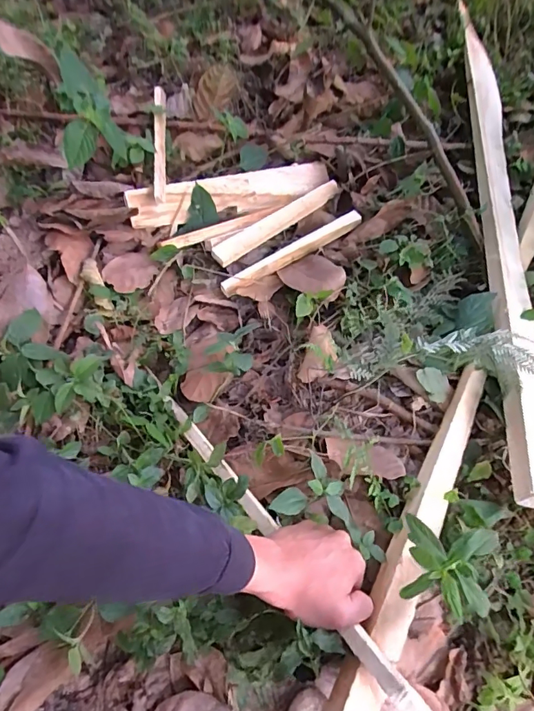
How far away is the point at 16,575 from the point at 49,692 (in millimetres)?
301

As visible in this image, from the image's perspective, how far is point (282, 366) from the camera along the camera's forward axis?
2.025 ft

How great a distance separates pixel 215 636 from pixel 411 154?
0.782 metres

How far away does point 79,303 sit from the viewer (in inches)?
25.97

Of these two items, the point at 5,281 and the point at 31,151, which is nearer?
the point at 5,281

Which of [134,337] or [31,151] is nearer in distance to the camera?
[134,337]

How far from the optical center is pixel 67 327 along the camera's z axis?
2.151 ft

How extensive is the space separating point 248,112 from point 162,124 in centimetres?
18.6

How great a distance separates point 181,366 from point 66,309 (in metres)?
0.191

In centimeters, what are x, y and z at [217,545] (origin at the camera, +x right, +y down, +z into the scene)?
(-3.7, 14.4, 35.8)

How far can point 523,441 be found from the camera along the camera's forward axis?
50.6cm

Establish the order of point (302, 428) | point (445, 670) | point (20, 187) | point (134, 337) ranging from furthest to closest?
point (20, 187) > point (134, 337) > point (302, 428) > point (445, 670)

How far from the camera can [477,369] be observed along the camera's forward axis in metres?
0.585

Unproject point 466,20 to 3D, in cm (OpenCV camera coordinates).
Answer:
(43.1, -72.3, 101.8)

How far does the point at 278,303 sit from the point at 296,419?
181 mm

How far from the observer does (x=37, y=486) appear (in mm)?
255

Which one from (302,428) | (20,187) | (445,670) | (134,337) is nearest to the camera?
(445,670)

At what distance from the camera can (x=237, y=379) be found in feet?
2.009

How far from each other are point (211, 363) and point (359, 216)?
350 mm

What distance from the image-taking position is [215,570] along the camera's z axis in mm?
352

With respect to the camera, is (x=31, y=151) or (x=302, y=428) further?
(x=31, y=151)

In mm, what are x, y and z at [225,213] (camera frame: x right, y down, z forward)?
(-66, -227, 752)

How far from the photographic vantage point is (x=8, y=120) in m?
0.785
